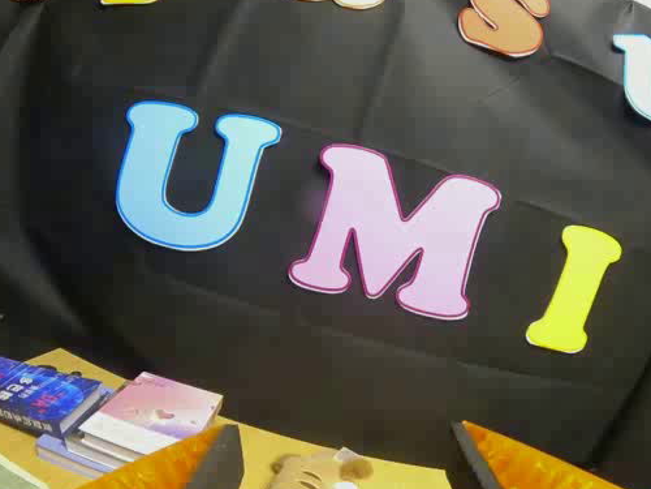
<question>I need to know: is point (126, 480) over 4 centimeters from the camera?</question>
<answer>yes</answer>
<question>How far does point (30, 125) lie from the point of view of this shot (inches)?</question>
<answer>34.8 inches</answer>
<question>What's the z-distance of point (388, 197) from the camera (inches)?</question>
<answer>31.5 inches</answer>
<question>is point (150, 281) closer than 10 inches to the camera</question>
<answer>no</answer>
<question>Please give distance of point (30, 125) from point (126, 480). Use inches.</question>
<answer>45.2 inches</answer>
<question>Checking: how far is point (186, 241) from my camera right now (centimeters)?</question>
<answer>84.0 centimeters</answer>
